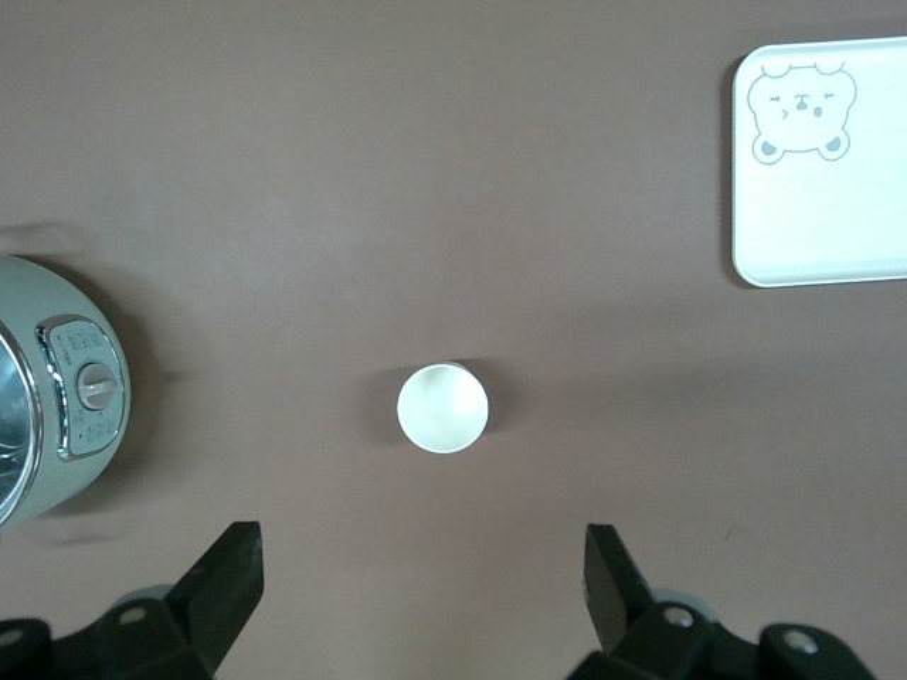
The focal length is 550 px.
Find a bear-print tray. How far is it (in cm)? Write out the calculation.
Pixel: (819, 106)
Opposite edges: (819, 44), (819, 282)
Span in the image = 282 - 44 = 238 px
Real span: about 22.1 cm
Depth = focal length * real span / span in the image = 550 * 22.1 / 238 = 51.1 cm
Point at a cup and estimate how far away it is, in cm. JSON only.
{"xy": [442, 404], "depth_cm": 54.8}
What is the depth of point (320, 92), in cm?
51.1
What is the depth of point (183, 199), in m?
0.522
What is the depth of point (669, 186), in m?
0.525
